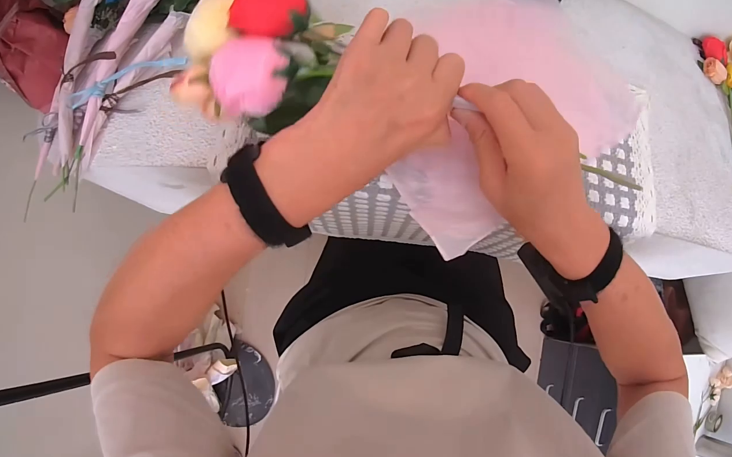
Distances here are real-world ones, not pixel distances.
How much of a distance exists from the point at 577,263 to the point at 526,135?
0.372 ft

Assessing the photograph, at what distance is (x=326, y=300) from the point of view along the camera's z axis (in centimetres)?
57.0

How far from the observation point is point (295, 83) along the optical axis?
24.4 centimetres

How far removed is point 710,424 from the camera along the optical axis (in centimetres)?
50.5

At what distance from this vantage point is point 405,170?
307 millimetres

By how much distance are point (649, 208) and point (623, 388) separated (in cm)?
20.7

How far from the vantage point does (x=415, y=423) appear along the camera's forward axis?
0.956 feet

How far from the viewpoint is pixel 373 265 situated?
58.8 centimetres

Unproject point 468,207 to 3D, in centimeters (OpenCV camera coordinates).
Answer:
(8.7, -1.9, 29.8)

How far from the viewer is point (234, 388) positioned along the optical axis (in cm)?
116.4

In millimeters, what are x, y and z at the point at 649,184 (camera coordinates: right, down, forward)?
(315, -59, 304)

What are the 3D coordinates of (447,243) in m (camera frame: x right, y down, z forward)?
(0.065, 0.011, 0.281)

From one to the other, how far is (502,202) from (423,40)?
0.13 metres

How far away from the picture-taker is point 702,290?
0.66 m

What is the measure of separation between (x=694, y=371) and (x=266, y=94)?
108.7 cm

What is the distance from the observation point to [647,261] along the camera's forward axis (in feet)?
1.56
